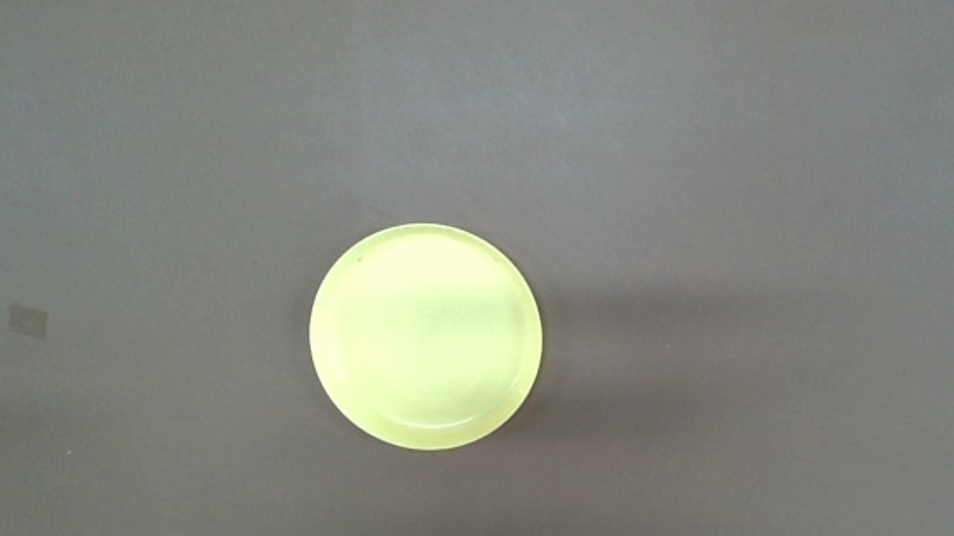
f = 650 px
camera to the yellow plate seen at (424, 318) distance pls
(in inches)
Somewhere near 20.9 inches.

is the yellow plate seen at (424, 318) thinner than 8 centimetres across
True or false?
false

